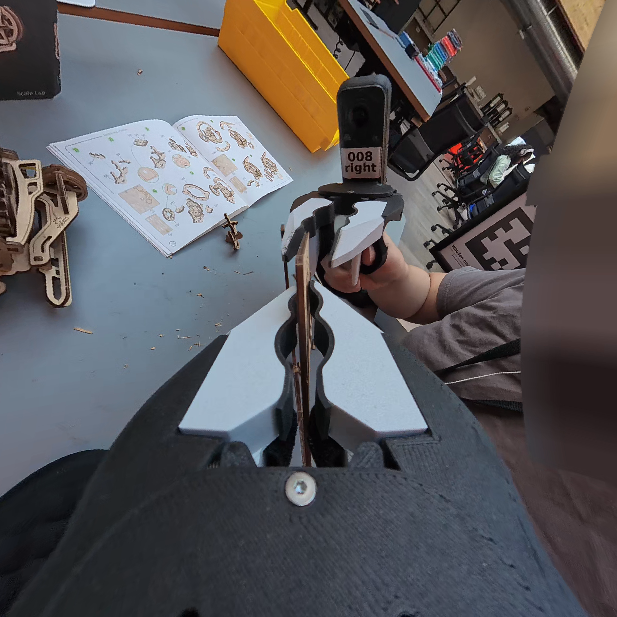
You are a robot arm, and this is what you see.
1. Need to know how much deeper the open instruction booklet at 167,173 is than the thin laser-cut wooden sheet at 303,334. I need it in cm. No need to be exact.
19 cm
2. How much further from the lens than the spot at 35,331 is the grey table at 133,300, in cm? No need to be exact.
5 cm
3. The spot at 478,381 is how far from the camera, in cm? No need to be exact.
32 cm
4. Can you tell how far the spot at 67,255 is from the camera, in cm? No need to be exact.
21 cm
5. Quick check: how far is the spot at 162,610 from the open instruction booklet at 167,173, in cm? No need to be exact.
36 cm
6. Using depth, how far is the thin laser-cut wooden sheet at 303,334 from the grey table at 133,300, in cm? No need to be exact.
20 cm
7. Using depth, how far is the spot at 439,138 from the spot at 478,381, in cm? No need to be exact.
247 cm
